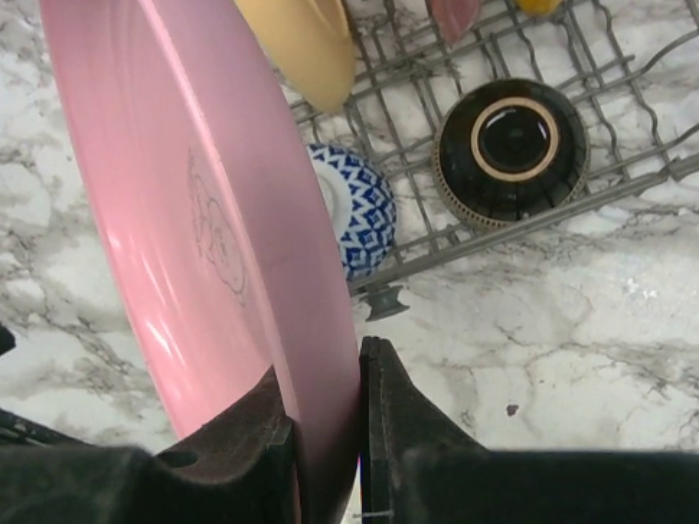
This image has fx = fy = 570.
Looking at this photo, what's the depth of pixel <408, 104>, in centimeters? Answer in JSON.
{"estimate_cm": 44.8}

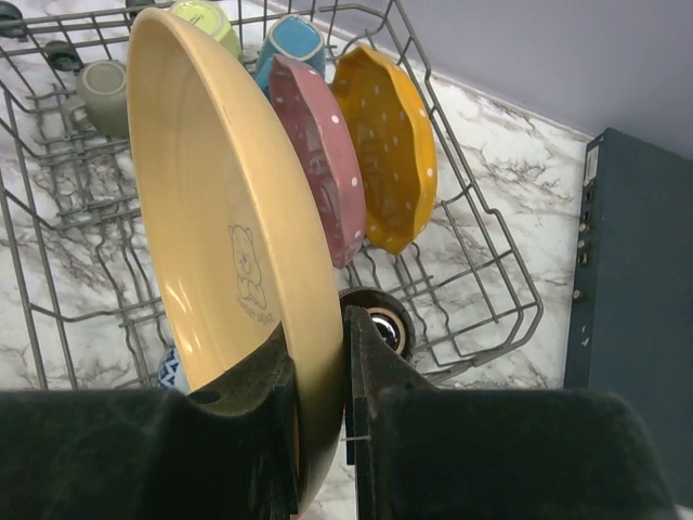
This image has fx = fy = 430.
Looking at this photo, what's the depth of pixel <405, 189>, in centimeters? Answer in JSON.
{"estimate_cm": 37.6}

